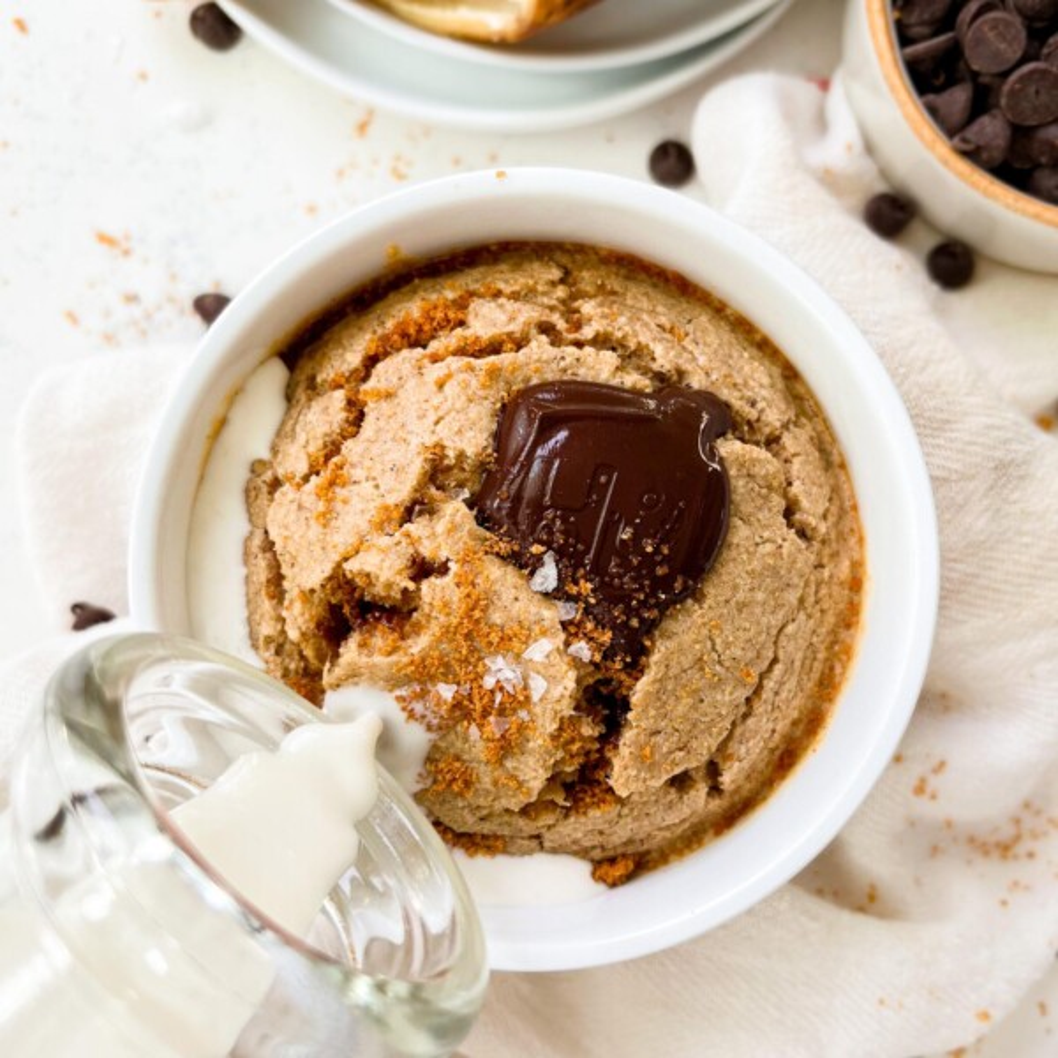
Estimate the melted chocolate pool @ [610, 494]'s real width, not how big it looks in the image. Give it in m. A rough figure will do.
0.03 m
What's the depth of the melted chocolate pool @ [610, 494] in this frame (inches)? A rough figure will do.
11 in
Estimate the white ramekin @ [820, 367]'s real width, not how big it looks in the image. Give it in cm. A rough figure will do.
11 cm
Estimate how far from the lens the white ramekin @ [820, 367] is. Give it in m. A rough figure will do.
0.30 m
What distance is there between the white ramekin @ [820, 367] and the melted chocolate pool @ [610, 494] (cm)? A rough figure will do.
4 cm
